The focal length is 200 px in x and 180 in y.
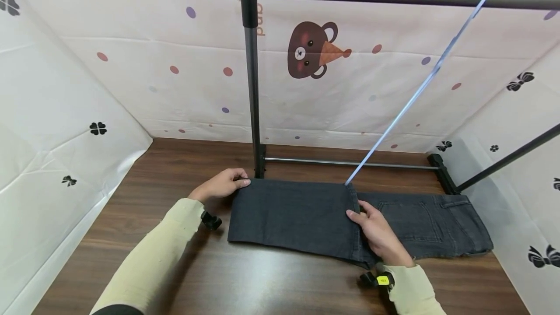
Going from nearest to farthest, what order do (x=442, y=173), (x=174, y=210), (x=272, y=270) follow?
(x=174, y=210)
(x=272, y=270)
(x=442, y=173)

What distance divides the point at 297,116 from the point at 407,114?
0.303 metres

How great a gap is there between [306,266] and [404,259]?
19.9 centimetres

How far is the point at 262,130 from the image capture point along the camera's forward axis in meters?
0.643

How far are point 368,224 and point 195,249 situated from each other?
1.332 feet

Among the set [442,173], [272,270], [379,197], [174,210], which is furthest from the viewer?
[442,173]

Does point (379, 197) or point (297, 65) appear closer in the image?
point (297, 65)

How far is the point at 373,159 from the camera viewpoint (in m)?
0.745

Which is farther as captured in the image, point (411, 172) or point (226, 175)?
point (411, 172)

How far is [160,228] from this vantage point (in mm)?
383

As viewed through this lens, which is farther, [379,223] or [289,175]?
[289,175]

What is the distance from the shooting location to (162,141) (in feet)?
2.319

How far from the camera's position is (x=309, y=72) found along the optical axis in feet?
1.434

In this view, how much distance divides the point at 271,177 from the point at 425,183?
1.542ft

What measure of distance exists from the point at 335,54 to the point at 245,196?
1.328 feet

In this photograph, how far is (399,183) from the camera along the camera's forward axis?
2.042 feet

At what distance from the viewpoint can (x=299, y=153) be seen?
676 mm

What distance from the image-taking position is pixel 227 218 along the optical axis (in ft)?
1.770

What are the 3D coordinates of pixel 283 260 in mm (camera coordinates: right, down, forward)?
(9, 262, 457)

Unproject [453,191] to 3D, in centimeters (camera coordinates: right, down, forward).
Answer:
(49.9, 11.2, 58.0)

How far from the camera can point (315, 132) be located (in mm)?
638

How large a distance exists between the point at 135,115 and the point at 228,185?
390 millimetres

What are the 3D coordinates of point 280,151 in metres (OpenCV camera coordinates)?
(0.005, -0.018, 0.676)
